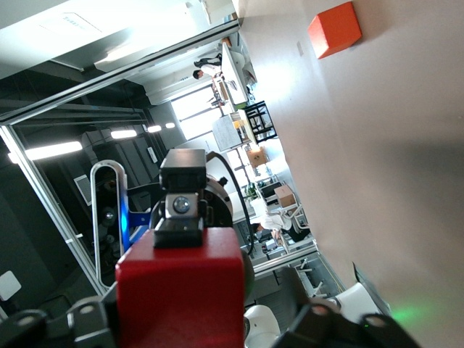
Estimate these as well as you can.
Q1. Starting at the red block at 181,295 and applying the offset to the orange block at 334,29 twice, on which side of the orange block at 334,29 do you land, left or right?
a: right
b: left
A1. a

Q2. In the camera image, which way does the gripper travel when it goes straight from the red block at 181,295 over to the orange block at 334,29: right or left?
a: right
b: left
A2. a

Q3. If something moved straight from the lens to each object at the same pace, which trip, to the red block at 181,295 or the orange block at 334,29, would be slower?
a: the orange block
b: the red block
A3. a

